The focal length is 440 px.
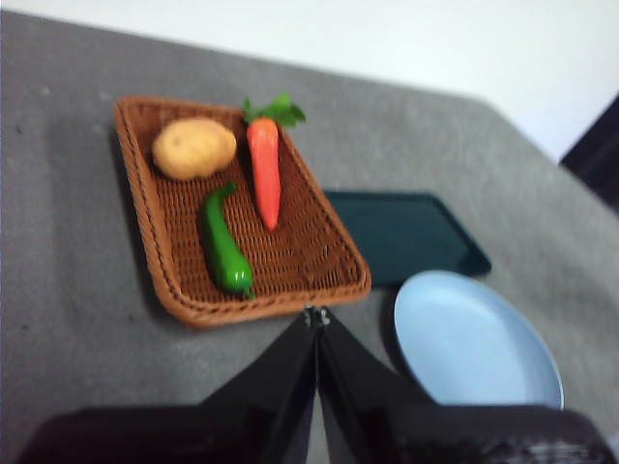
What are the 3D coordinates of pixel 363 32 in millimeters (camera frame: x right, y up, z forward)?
(92, 396, 871)

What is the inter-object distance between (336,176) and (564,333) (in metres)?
0.38

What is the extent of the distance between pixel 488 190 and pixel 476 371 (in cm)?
42.7

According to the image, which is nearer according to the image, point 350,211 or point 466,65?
point 350,211

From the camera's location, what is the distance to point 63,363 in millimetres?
321

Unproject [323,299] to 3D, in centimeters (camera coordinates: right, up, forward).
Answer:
(0.6, -5.7, 37.5)

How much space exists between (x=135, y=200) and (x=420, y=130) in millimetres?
648

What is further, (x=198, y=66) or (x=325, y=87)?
(x=325, y=87)

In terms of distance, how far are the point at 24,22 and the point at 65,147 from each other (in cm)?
27.3

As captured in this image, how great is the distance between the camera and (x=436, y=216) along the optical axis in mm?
660

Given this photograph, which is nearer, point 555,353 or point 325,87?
point 555,353

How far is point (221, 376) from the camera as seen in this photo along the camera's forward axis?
36.1 cm

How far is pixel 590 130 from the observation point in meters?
1.35

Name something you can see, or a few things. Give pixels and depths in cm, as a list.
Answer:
- tan potato (192, 148): 45.4 cm
- pepper (223, 246): 40.0 cm
- grey tabletop (68, 330): 33.9 cm
- brown wicker basket (154, 242): 35.0 cm
- orange-red carrot (264, 168): 49.3 cm

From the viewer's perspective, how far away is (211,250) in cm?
40.4

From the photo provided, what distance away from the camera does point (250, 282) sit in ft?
1.28

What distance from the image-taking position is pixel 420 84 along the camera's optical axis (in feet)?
3.39

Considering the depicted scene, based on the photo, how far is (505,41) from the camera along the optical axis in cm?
101.6
